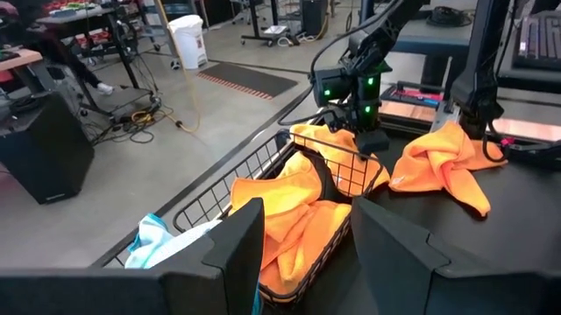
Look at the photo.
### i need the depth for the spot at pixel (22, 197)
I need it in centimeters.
Maybe 211.7 centimeters.

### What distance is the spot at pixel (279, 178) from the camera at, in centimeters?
About 55.3 centimeters from the camera.

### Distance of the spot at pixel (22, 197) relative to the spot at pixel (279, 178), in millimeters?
It's about 2517 millimeters.

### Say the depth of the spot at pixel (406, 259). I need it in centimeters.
6.7 centimeters, roughly.

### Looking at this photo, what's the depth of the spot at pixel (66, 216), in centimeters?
I'd say 191.1 centimeters.

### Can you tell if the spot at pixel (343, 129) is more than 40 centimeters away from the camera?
yes

